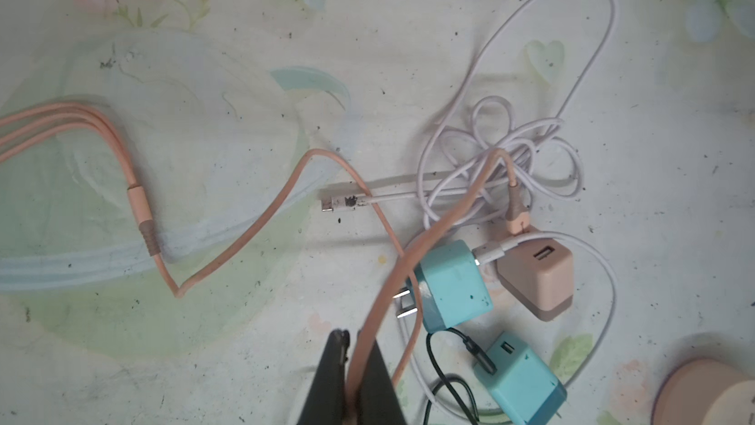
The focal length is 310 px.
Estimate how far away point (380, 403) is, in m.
0.065
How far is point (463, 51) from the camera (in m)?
0.231
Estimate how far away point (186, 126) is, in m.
0.199
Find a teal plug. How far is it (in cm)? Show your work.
Position in the image: (528, 392)
Edge pixels: (498, 403), (543, 363)
Size in the image = sqrt((543 - 498)^2 + (403 - 363)^2) = 60 px
Real size: about 4.0 cm
Distance = focal length * real size / size in the image = 310 * 4.0 / 60 = 20.7 cm
